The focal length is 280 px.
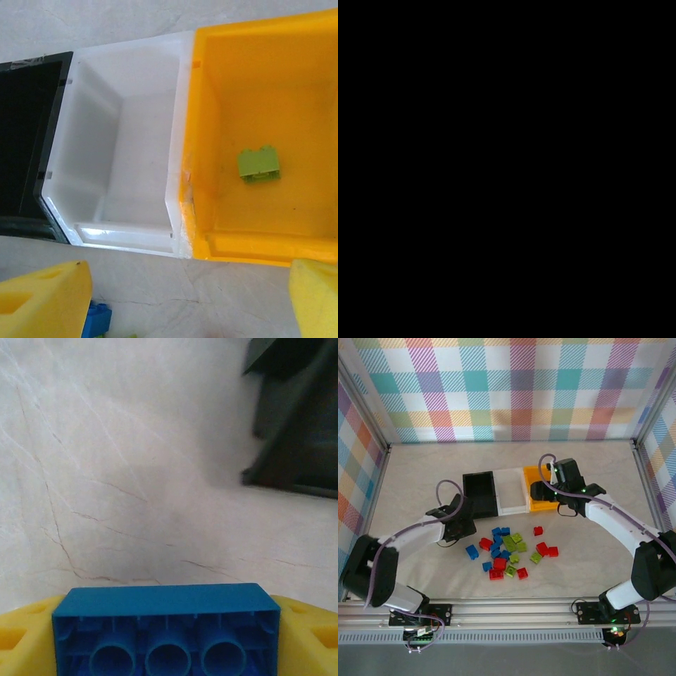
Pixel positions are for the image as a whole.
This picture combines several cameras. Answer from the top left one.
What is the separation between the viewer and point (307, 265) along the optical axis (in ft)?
0.26

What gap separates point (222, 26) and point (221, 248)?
17.8 centimetres

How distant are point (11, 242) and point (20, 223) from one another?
0.203 ft

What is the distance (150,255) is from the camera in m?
0.27

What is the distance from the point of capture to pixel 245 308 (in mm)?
229

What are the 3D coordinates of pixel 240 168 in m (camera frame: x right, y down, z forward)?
(0.060, 0.000, 0.229)

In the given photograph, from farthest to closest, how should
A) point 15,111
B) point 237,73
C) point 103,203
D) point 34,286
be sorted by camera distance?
point 15,111
point 103,203
point 237,73
point 34,286

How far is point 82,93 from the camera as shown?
27.4 centimetres

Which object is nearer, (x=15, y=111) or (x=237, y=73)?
(x=237, y=73)

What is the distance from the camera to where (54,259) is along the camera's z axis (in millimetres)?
313

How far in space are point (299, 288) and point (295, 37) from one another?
0.19 metres

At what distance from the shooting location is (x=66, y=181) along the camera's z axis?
25.7 cm

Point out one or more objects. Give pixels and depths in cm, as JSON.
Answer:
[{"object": "lime green brick", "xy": [259, 163], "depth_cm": 22.5}, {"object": "orange-yellow bin", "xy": [272, 63], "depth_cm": 23.5}]

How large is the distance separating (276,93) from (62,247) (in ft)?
0.92

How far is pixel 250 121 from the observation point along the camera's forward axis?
268 millimetres

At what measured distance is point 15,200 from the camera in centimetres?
34.5

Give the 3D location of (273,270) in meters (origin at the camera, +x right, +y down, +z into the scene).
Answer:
(0.089, 0.086, 0.229)

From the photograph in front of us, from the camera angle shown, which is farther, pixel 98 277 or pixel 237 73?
pixel 98 277
